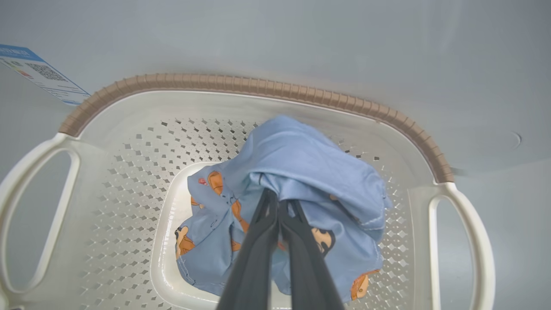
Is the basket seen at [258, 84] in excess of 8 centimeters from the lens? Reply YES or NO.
YES

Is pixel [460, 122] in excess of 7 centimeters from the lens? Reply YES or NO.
YES

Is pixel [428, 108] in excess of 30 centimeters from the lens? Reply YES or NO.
NO

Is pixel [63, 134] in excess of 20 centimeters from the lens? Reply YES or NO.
NO

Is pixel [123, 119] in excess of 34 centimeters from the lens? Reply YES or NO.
NO

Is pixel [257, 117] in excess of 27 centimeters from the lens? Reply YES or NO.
NO

